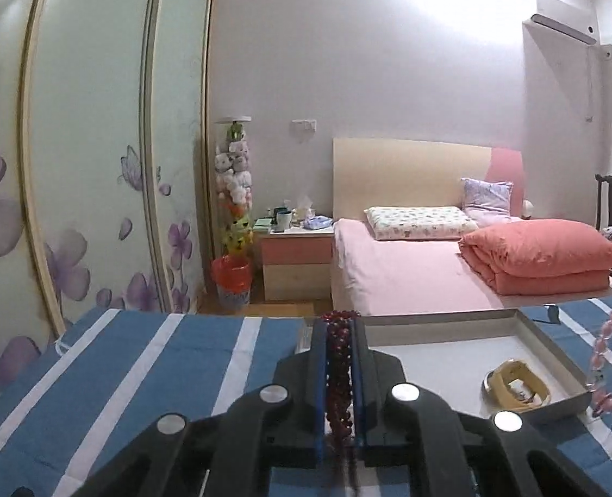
Give the depth of the point at [340, 385] relative to the camera.

0.11 metres

Check whether the distance from the camera to the point at [162, 380] is below 0.16 metres. Write 1 for yes and 0 for no.

0

Depth estimate for the point at [275, 271], please.

2.09 metres

Tell me how far into the scene the point at [179, 117] sits, measured from the camera.

1.73 metres

what depth is the point at [399, 402] at

0.07 metres

